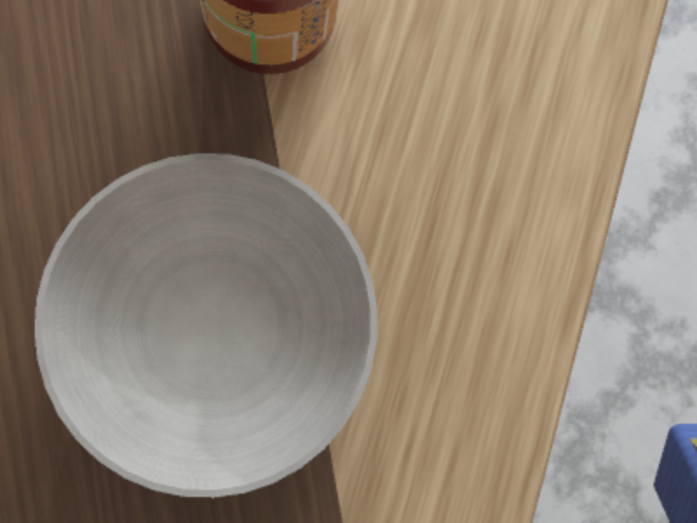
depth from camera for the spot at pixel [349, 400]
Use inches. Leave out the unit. 16.9
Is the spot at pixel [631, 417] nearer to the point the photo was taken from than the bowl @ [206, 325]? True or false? false
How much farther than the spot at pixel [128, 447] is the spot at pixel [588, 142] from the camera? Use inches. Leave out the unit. 2.6
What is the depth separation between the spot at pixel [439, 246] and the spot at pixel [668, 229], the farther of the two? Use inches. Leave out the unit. 24.8
